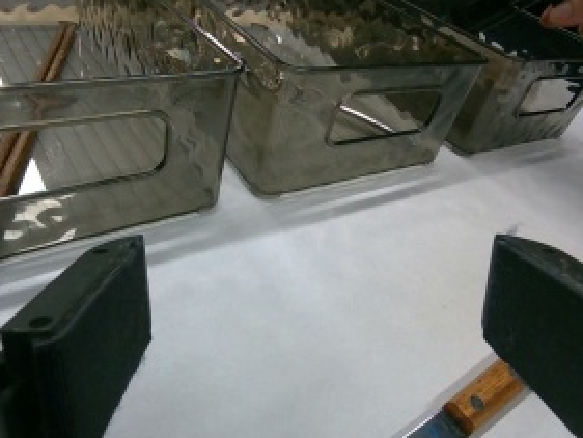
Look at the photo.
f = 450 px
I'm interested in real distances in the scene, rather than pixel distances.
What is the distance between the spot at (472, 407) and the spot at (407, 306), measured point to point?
5.6 cm

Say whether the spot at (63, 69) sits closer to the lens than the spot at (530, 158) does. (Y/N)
Y

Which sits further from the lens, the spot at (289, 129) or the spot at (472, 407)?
the spot at (289, 129)

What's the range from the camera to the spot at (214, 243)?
21.6 cm

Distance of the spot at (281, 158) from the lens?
23.7 cm

